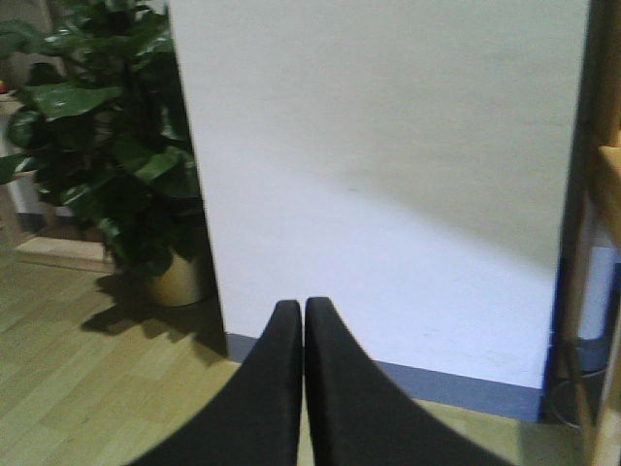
1. From pixel 469,30, how far is pixel 561,109? (in m) Roughly is fine.
distance from pixel 469,30 to pixel 561,109 is roughly 0.27 metres
2. What depth would a depth sensor at the camera report for pixel 548,81? (in m) Roughly is fine.
The camera is separated from pixel 548,81 by 1.07 metres.
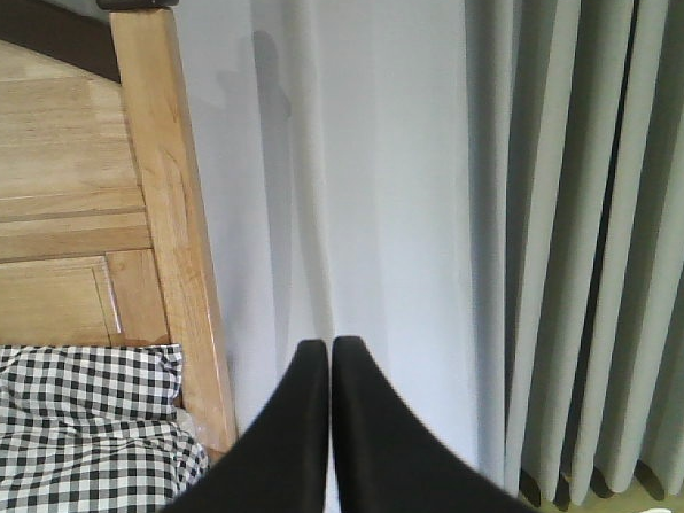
3. From pixel 249,457, how far is pixel 461,94? (in m) Roughly is fine.
distance from pixel 249,457 to pixel 461,94 is roughly 0.79 metres
4. What depth would a depth sensor at the camera report for pixel 10,13? (in m) Roughly is fine.
The camera is separated from pixel 10,13 by 0.64 metres.
